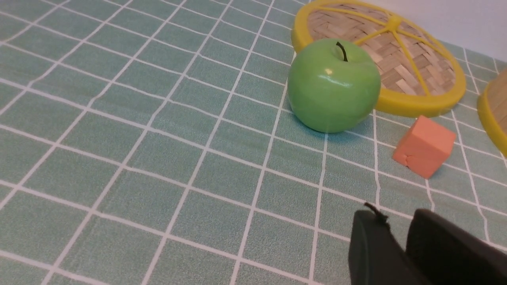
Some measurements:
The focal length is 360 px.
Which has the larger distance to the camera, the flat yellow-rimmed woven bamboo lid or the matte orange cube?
The flat yellow-rimmed woven bamboo lid.

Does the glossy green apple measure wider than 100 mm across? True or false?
False.

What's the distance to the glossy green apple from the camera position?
Around 284 mm.

